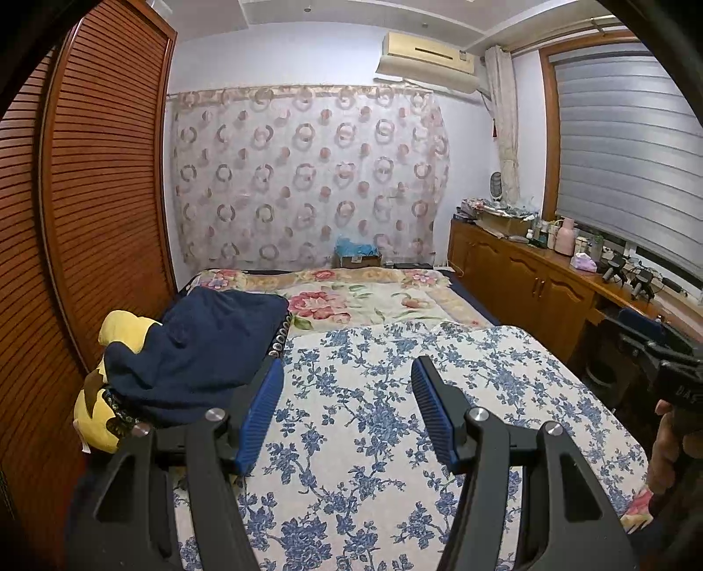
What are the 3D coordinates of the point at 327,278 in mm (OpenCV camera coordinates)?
(-117, -75, 1463)

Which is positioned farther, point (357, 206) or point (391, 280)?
point (357, 206)

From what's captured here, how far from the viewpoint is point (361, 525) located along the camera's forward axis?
188 mm

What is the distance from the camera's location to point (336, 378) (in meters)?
0.39

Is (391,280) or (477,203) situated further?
(477,203)

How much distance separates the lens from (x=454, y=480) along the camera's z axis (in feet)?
0.75

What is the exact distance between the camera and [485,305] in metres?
1.85

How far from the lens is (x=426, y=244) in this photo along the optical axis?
2.25m

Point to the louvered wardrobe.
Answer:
(106, 176)

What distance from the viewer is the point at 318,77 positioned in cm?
159.2

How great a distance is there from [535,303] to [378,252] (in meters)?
1.25

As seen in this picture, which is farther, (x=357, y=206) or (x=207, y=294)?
(x=357, y=206)

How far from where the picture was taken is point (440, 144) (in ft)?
6.34

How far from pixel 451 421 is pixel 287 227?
2.11 m

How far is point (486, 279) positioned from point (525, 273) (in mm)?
430

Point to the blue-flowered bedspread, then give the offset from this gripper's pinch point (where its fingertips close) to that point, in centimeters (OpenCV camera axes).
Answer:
[374, 439], offset (3.0, 14.3, 16.0)

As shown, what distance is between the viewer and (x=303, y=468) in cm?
24.9

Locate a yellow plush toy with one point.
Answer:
(101, 417)

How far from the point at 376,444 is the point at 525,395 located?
25.7 centimetres

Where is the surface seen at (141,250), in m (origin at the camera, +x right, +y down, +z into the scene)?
(-0.851, -0.173, 0.855)
